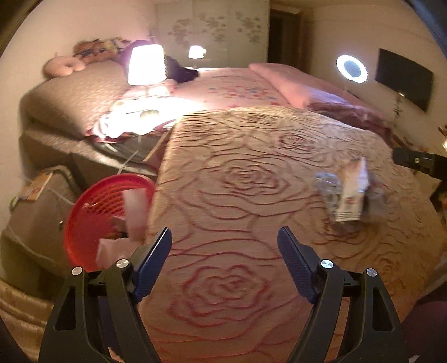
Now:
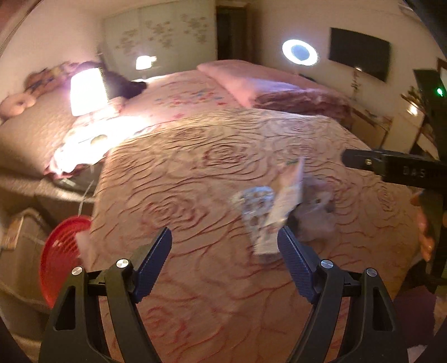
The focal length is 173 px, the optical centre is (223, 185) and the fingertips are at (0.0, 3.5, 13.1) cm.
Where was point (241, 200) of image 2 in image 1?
[318, 179]
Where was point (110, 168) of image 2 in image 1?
[182, 131]
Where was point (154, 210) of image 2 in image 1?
[237, 174]
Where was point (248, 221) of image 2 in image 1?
[326, 197]
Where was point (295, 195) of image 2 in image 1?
[363, 182]
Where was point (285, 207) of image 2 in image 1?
[356, 190]
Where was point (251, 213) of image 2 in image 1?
[328, 191]
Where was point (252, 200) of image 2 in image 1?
[326, 181]
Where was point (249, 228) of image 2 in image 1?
[326, 203]
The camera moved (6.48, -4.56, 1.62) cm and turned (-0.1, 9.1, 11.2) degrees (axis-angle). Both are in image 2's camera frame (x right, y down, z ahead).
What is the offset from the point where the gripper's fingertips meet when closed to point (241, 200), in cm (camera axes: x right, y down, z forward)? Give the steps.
Match in image 1: (318, 179)
Lens distortion: too large to triangulate
Estimated depth ≈ 19.9 cm
Right of the camera = (x − centre x) × depth ÷ focal length = (241 − 223) × 19.9 ÷ 173 = 2.1 cm
Down from the camera = (y − centre y) × depth ÷ focal length = (200 − 185) × 19.9 ÷ 173 = 1.7 cm
From the fingertips = (right, down, depth) − fingertips = (2.1, 1.7, 19.9) − (0.0, 3.5, 13.1) = (2.1, -1.8, 6.8) cm
Would the fingertips close on that exact spot? no
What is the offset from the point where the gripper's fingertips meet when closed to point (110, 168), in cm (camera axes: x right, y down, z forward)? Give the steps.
Match in image 1: (182, 131)
Lens distortion: too large to triangulate
Estimated depth ≈ 25.3 cm
Right of the camera ≈ -19.6 cm
Down from the camera ≈ -3.1 cm
From the fingertips = (right, down, depth) − fingertips = (-19.6, -3.1, 25.3) − (0.0, 3.5, 13.1) = (-19.6, -6.6, 12.2) cm
Would the fingertips close on that exact spot? no
